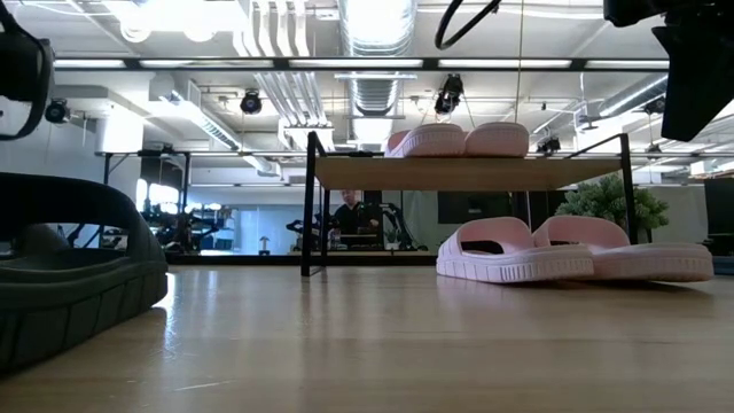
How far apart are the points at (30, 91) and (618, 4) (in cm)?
42.3
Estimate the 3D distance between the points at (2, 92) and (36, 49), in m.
0.034
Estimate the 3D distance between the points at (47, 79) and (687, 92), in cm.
44.5
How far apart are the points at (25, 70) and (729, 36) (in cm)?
43.4
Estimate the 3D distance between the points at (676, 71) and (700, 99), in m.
0.025
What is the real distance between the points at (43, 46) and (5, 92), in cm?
4.3
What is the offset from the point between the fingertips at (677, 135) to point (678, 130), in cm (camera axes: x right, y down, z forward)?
-1.6, 0.0, -2.0
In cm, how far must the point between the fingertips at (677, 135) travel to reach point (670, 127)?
2.5
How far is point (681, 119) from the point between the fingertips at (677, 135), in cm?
2.9
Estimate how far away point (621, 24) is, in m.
0.327
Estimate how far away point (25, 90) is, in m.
0.235
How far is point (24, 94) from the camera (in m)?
0.236
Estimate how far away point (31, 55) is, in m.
0.232
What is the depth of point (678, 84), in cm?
26.3
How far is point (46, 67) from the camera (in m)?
0.256
